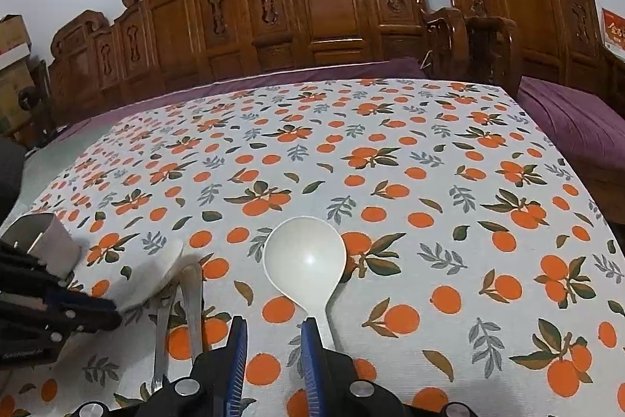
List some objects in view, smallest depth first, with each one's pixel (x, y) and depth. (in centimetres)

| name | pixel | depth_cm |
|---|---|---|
| white plastic spoon | [149, 276] | 24.6 |
| purple seat cushion | [407, 67] | 84.6 |

